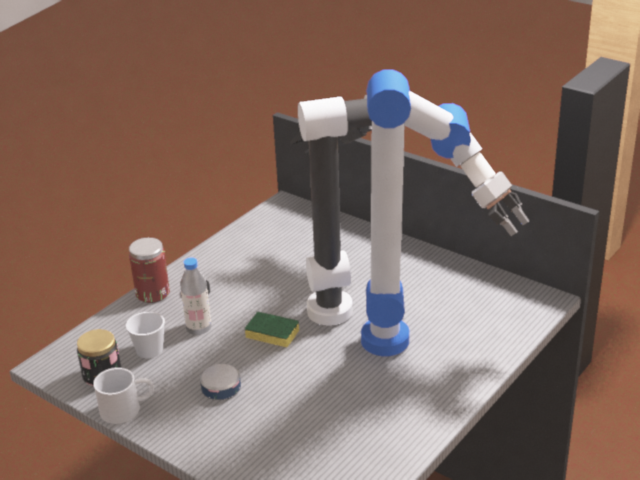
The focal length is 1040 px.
By my estimate, pixel (327, 321) is 2.38 metres from the camera.
The distance between the camera and the sponge located at (272, 329) comes out to 2.34 metres.
Pixel (187, 264) has a depth from the camera of 2.29 metres.
